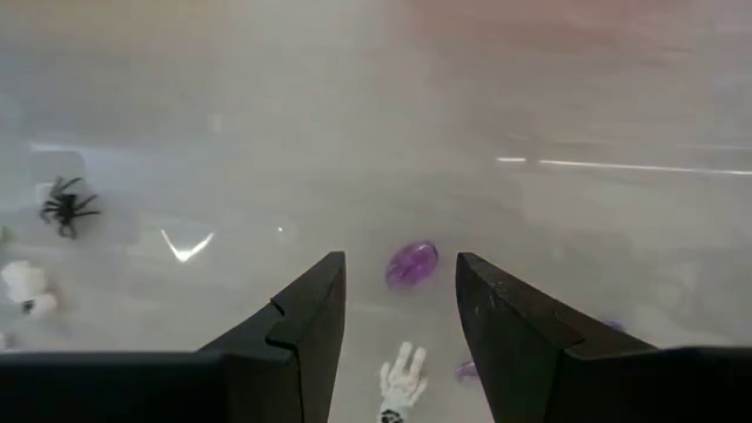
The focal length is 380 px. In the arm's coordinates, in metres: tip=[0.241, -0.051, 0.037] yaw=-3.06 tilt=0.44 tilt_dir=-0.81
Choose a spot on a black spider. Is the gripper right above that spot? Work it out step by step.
Black spider: pixel (66, 208)
Going straight down, the gripper lands at: (432, 254)
Offset right in the picture ≈ -0.194 m
Offset up in the picture ≈ 0.018 m
Picture right, in the arm's axes = (cos(yaw), sin(yaw)) = (cos(-3.06), sin(-3.06)) = (-0.997, -0.082)
Picture up, in the arm's axes = (-sin(yaw), cos(yaw)) = (0.082, -0.997)
Move = offset right × picture right + offset up × picture up = -0.194 × (-0.997, -0.082) + 0.018 × (0.082, -0.997) = (0.195, -0.002) m
Goal = tip + move = (0.241, -0.051) + (0.195, -0.002) = (0.436, -0.053) m
Distance to move = √(0.195² + (-0.002)²) = 0.195 m
Lined up (within 0.02 m)? 0.195 ≥ 0.02, so no
